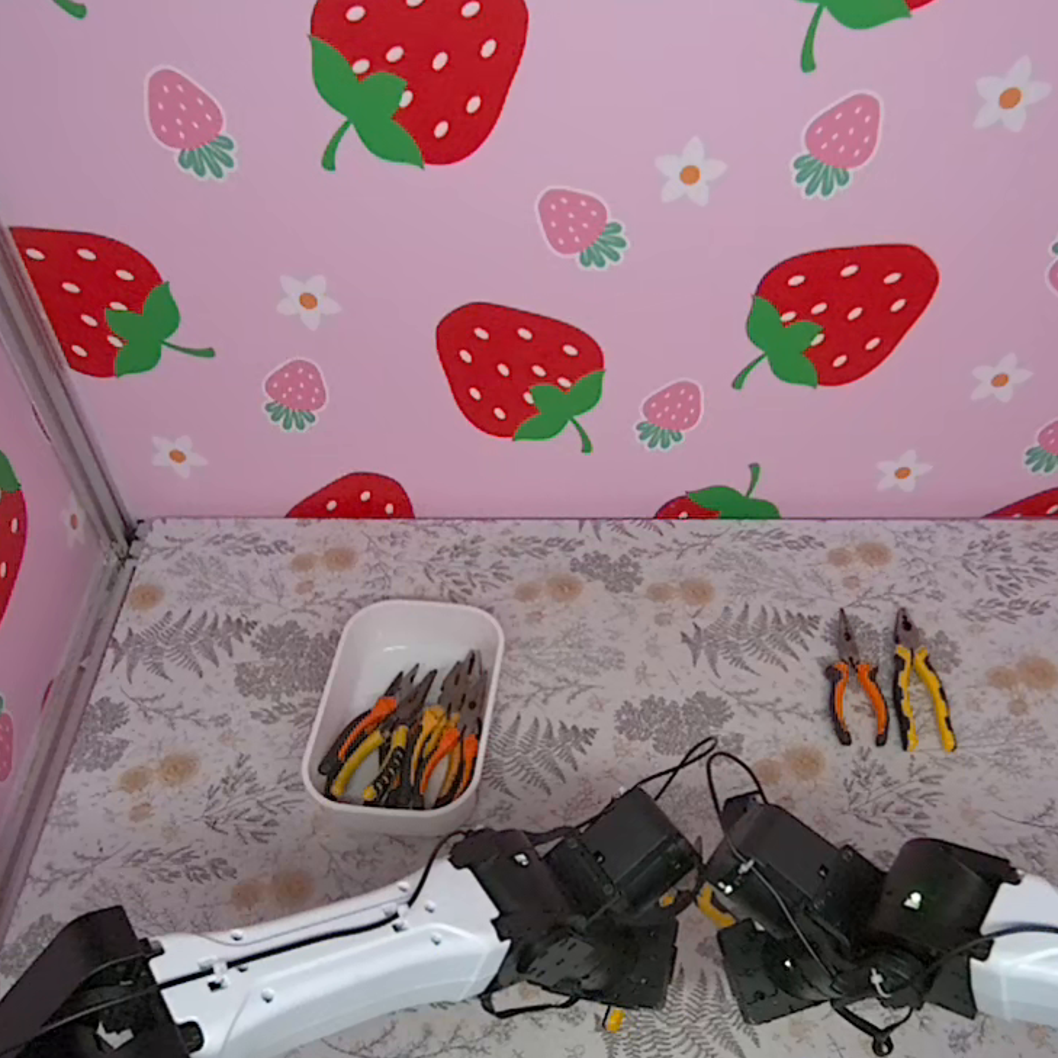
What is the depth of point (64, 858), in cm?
96.8
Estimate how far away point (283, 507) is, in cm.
124.8
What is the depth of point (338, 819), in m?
0.979
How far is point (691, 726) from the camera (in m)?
1.062
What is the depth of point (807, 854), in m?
0.614
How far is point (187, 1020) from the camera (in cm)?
44.6
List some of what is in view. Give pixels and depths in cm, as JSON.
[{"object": "white plastic storage box", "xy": [375, 643], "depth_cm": 107.9}, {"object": "orange black long-nose pliers", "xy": [851, 663], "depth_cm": 109.4}, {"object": "orange handled pliers small", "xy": [459, 729], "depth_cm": 101.8}]
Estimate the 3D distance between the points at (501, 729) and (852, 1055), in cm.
43.6
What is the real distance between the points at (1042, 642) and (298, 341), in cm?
84.3
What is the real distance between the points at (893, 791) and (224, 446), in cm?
80.6
